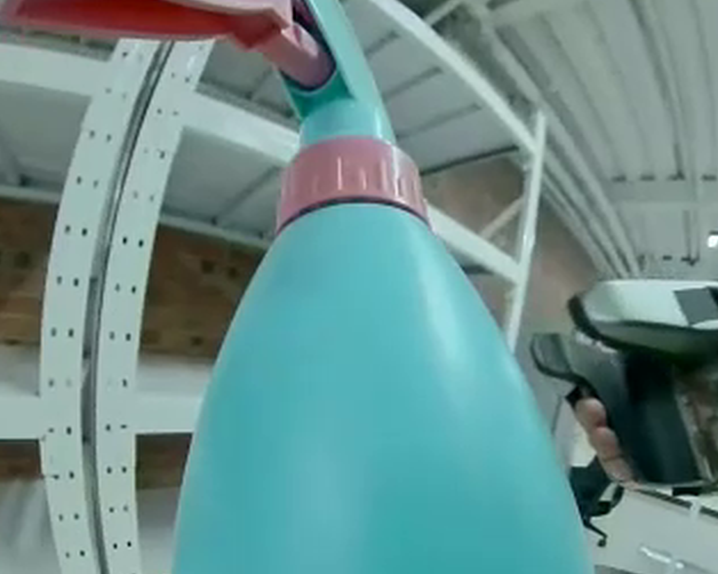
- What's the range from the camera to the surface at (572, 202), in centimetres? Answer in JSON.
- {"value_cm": 247}
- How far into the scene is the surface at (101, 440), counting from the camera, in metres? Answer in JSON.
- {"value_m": 0.38}
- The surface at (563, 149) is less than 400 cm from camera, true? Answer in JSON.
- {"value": true}
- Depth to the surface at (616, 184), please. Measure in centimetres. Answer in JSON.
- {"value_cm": 257}
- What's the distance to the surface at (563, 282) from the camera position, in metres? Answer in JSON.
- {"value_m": 2.87}
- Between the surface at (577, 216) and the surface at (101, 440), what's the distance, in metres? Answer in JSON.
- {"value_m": 3.20}
